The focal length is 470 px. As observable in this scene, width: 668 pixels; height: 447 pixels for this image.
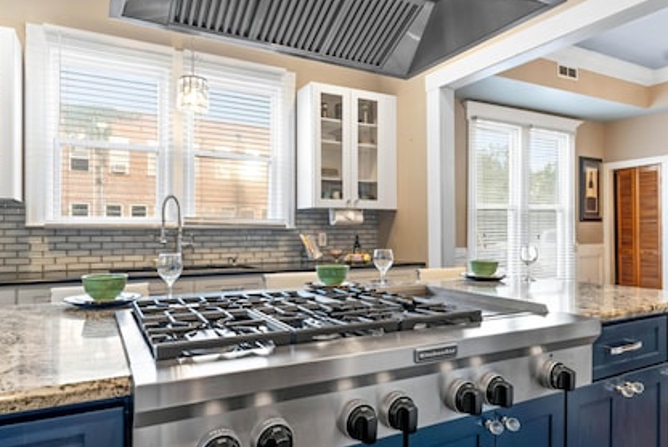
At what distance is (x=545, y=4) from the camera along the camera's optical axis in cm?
162

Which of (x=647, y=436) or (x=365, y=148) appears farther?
(x=365, y=148)

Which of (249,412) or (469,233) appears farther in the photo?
(469,233)

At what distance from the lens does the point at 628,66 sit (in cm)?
576

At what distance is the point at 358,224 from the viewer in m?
4.79

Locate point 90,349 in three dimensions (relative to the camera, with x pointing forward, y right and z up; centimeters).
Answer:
(101, -56, -29)

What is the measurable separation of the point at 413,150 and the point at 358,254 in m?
1.16

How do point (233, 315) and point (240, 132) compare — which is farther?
point (240, 132)

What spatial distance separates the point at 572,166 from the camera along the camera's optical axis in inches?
243

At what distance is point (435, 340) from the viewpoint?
3.75 ft

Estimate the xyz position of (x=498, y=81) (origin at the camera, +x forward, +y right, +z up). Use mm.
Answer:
(4696, 1551, 1343)

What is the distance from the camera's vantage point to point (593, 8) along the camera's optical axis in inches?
123

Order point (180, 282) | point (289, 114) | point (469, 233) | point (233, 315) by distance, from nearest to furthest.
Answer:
point (233, 315), point (180, 282), point (289, 114), point (469, 233)

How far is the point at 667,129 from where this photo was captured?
6.18m

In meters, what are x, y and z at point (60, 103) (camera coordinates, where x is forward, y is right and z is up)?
(3.33, -2.02, 0.88)

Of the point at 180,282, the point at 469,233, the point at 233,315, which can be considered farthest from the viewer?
the point at 469,233

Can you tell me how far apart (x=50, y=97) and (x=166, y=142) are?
2.82ft

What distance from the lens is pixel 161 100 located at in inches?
147

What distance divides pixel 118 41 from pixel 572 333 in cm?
355

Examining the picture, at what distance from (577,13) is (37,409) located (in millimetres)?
3608

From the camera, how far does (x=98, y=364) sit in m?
0.90

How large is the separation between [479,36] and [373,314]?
1153 mm

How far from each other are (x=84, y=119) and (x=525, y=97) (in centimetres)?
438
